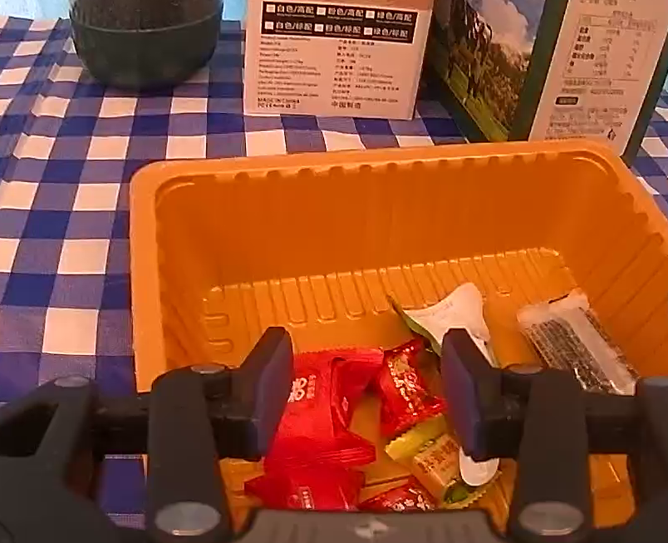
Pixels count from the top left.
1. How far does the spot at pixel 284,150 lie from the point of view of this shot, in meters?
The camera is 0.430 m from the spot at pixel 284,150.
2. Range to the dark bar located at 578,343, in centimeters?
30.3 cm or so.
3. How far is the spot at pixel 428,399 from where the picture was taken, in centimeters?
It's roughly 28.1 cm from the lens.
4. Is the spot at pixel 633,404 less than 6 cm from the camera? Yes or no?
no
